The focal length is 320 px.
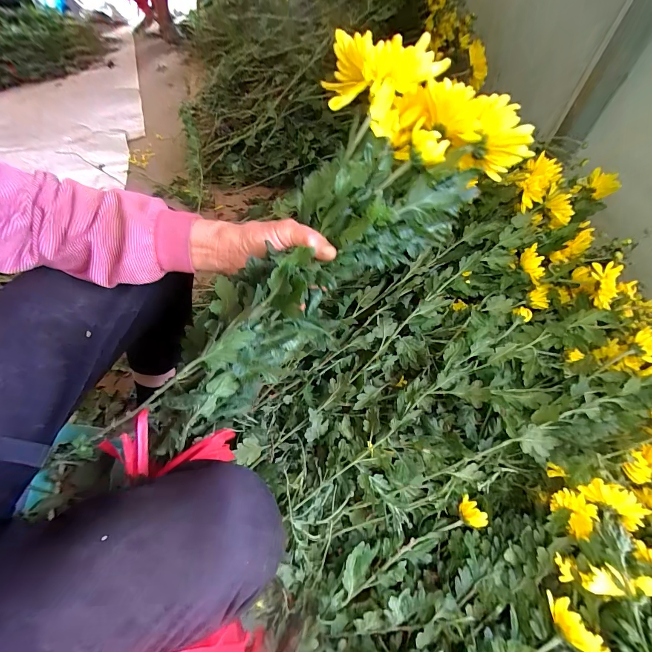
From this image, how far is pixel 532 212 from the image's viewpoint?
0.598 metres

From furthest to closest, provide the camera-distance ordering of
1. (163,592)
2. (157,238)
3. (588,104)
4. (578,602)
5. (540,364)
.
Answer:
(588,104), (540,364), (578,602), (157,238), (163,592)

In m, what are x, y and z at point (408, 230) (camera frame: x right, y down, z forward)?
(0.080, -0.092, 0.306)

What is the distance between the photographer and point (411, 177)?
12.44 inches

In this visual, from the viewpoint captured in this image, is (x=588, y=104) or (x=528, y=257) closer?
(x=528, y=257)

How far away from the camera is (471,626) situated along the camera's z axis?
0.430 meters

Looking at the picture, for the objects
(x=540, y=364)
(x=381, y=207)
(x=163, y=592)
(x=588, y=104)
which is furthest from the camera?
(x=588, y=104)

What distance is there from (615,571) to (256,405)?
0.555 meters

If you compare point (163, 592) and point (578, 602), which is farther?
point (578, 602)

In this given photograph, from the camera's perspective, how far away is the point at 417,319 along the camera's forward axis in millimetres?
586

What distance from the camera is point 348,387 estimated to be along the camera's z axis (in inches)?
22.50

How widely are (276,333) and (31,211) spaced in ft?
0.838

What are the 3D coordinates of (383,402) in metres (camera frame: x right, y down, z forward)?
(0.107, 0.142, 0.583)

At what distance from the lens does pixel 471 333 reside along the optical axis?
57.0 centimetres

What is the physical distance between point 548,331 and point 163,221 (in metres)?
0.603

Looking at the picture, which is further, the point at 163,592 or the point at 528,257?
the point at 528,257

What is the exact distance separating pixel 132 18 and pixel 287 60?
1913 millimetres

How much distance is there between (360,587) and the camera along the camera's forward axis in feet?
1.607

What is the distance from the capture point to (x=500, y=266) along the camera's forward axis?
0.593m

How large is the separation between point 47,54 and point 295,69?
1.869 metres

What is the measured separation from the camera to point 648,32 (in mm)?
685

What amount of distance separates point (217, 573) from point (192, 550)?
2.4 cm

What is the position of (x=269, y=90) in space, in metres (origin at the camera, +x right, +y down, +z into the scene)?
(-0.167, -0.694, 0.931)
